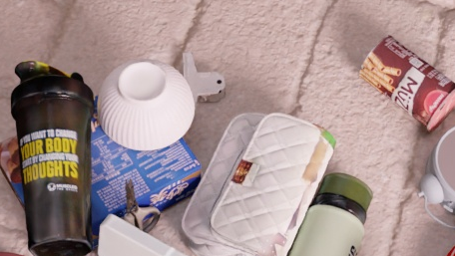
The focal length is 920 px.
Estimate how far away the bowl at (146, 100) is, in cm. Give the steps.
Endpoints: (97, 105), (195, 105)
Actual size ~ 11.7 cm
Apparent size = 195 - 97 = 98 px
Depth = focal length * actual size / apparent size = 920 * 11.7 / 98 = 109.8 cm
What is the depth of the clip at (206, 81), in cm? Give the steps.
Endpoints: (181, 63), (224, 94)
Actual size ~ 6.9 cm
Apparent size = sqrt((224 - 181)**2 + (94 - 63)**2) = 53 px
Depth = focal length * actual size / apparent size = 920 * 6.9 / 53 = 119.8 cm
